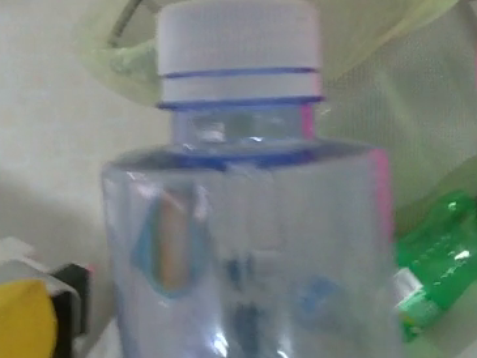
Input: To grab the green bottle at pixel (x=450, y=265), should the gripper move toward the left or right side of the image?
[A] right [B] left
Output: A
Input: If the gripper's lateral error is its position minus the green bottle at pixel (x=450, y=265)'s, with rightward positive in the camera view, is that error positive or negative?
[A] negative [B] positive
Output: A
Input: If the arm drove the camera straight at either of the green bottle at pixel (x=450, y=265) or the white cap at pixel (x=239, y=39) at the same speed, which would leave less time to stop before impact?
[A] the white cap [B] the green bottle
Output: A
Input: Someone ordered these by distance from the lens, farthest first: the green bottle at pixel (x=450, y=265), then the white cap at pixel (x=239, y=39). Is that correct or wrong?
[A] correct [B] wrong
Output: A
